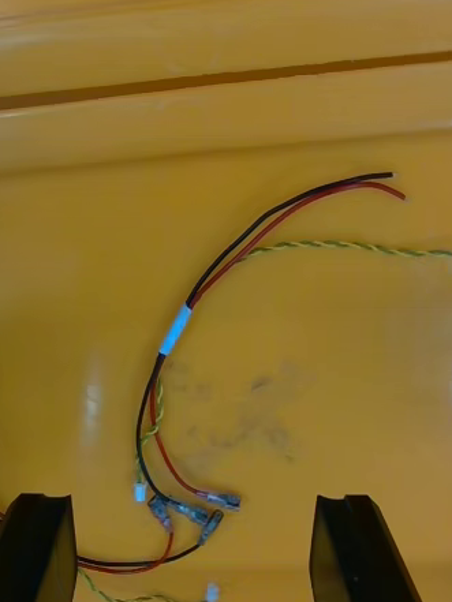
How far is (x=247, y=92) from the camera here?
4.58 inches

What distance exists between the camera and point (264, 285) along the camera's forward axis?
0.211m

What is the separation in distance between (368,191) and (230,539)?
184 millimetres

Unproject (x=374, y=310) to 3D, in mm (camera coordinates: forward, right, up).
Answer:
(216, 58, -3)

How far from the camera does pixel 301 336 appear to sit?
222 mm

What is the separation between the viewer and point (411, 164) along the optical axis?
18.9 centimetres

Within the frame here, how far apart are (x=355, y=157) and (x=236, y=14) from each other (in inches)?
3.55

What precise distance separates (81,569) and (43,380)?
11.5 centimetres

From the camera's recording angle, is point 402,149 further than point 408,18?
Yes

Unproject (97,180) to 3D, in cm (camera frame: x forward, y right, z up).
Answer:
(19.2, -4.7, 4.4)

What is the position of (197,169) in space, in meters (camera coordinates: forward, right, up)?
(0.190, -0.010, 0.047)

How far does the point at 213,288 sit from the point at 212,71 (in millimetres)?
108

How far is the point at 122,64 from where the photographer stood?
0.114 metres

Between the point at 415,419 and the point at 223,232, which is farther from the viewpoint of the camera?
the point at 415,419

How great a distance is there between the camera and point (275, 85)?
0.116 metres

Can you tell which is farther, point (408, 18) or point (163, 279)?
point (163, 279)

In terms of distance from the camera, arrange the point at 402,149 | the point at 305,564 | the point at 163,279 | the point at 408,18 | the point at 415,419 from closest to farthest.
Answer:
the point at 408,18 → the point at 402,149 → the point at 163,279 → the point at 415,419 → the point at 305,564

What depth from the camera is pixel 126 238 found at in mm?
202

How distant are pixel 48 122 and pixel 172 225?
8.4 cm

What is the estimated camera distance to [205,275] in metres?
0.209

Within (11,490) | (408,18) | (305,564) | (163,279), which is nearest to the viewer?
(408,18)

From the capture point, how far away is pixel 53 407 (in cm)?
24.0

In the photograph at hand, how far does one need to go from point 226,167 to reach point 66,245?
68 mm
